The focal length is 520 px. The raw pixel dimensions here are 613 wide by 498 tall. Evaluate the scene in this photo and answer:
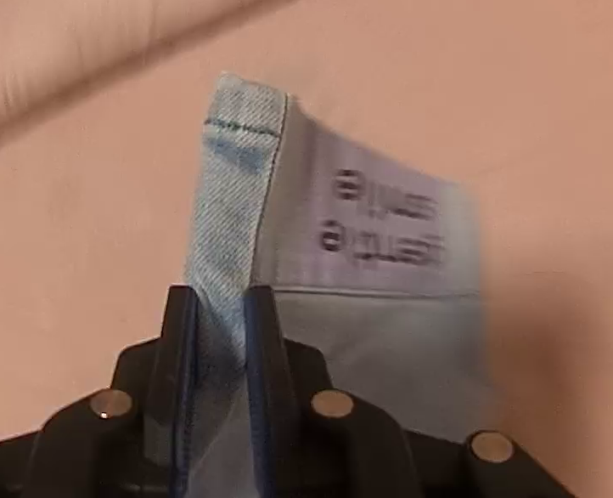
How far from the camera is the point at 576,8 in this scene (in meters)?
0.302

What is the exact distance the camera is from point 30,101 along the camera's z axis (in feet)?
1.387

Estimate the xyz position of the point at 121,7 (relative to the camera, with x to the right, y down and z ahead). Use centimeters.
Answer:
(-15.1, -20.0, 38.3)

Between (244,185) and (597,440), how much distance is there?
0.653 feet

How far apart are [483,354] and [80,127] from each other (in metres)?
0.352

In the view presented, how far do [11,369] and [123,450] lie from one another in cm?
29.7

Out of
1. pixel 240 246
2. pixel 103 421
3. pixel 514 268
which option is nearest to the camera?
pixel 103 421

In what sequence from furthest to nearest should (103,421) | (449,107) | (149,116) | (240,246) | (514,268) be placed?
(149,116), (449,107), (514,268), (240,246), (103,421)

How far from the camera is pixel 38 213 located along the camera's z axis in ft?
1.214

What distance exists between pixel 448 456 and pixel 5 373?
0.330 meters

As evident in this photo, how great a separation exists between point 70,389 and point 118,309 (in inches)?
2.35

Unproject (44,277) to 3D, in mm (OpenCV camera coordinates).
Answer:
(-183, 24, 338)

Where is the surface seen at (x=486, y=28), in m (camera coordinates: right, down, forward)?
(0.127, -0.143, 0.318)

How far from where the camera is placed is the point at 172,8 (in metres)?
0.393

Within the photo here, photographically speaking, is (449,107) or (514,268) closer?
(514,268)

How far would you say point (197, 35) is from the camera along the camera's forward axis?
0.404 metres

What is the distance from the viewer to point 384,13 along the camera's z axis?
351mm

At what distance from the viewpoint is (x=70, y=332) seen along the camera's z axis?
311 millimetres

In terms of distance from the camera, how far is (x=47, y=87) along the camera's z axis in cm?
41.7

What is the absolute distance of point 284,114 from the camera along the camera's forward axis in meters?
0.140

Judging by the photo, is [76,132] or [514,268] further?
[76,132]

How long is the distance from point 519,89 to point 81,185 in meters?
0.316
